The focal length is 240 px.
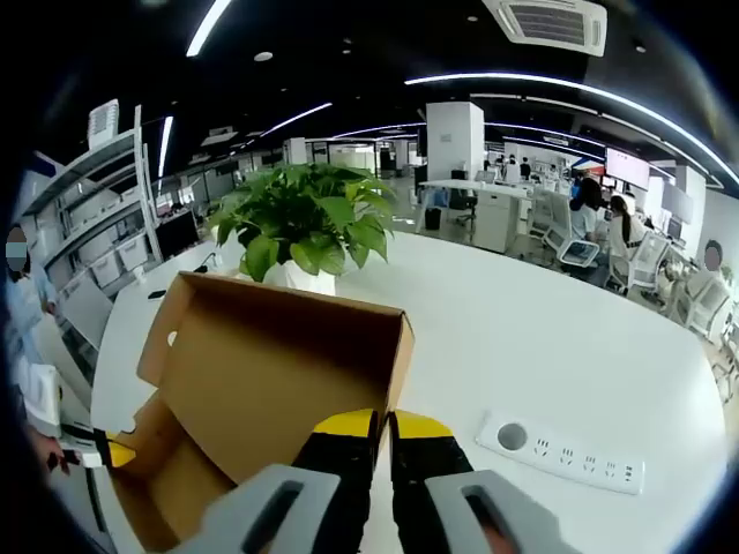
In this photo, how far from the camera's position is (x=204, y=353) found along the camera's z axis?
0.626 ft

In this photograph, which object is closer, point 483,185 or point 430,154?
point 483,185

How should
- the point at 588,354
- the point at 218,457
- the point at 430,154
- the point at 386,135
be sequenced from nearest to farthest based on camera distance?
the point at 218,457
the point at 588,354
the point at 430,154
the point at 386,135

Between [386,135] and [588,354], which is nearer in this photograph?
[588,354]

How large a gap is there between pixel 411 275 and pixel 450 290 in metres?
0.12

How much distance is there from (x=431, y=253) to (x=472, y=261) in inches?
5.25

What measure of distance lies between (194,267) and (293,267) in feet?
2.47

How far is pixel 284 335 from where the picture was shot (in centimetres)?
17.7

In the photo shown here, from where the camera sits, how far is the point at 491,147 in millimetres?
5109

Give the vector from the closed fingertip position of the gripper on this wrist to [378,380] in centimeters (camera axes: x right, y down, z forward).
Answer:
(-1.4, -0.2, 2.0)

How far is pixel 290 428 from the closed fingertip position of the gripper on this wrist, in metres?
0.08

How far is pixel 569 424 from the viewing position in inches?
8.93

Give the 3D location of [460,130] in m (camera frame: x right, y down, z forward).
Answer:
(1.673, -3.564, 4.146)

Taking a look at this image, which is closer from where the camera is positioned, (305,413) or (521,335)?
(305,413)

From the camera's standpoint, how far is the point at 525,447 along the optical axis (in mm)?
219

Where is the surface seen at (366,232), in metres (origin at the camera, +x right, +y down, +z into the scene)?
(-0.026, -0.107, 0.396)

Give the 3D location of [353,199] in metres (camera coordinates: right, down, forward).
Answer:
(-0.048, -0.167, 0.391)

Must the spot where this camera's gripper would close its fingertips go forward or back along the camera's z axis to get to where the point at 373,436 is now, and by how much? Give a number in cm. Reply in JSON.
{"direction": "back", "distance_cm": 4.2}

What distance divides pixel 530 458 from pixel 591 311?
0.44m

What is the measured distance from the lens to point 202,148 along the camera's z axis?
3752 millimetres

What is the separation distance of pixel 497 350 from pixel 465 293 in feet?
0.60

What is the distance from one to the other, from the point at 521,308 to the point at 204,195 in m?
6.36

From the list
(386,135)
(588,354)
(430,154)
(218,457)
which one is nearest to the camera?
(218,457)

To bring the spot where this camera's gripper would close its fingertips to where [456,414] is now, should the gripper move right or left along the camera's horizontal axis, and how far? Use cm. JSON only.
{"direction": "right", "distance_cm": 8.5}

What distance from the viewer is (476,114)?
3.98m

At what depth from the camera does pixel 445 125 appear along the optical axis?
4.24m

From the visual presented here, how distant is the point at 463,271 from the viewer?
2.042 feet
